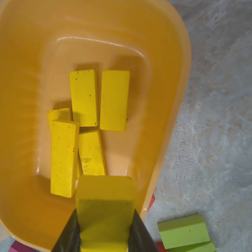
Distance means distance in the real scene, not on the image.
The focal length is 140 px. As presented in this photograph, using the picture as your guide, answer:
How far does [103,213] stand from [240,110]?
0.194m

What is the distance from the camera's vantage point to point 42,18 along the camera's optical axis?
12.4cm

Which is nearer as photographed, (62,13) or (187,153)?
(62,13)

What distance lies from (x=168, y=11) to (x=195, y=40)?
0.271 ft

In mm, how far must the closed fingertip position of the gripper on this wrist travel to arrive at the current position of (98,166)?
86

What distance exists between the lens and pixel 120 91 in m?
0.146

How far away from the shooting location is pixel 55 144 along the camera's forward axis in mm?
154

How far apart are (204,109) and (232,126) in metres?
0.039

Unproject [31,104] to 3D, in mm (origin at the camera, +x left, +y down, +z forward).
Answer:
(119, -25, 162)

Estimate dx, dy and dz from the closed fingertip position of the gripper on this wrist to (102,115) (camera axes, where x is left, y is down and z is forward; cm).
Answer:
(1.2, -6.4, 5.8)

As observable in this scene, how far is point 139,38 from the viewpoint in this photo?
14.9 cm

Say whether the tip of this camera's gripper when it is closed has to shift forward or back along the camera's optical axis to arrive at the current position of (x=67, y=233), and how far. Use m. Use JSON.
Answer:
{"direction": "back", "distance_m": 0.027}

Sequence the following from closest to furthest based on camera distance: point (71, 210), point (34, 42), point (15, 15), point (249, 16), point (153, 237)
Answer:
point (15, 15)
point (34, 42)
point (249, 16)
point (71, 210)
point (153, 237)

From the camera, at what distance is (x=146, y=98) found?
177 mm

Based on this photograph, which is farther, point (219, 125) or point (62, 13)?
point (219, 125)

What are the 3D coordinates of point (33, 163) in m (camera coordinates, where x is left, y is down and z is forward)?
(0.134, 0.050, 0.184)

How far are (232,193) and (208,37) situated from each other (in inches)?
7.23

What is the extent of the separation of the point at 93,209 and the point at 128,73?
117mm

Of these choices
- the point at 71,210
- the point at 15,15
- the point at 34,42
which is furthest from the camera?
the point at 71,210

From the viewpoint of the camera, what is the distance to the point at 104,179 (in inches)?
3.05

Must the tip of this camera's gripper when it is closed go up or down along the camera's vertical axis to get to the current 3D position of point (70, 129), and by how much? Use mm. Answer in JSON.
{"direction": "up", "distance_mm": 50}

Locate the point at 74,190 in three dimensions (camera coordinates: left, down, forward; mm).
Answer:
(68, 78, 173)

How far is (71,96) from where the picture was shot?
0.519 ft

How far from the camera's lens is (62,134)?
0.152 meters

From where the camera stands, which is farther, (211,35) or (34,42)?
(211,35)

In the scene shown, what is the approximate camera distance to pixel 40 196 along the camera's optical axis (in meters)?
0.188

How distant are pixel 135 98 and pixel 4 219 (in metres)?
0.205
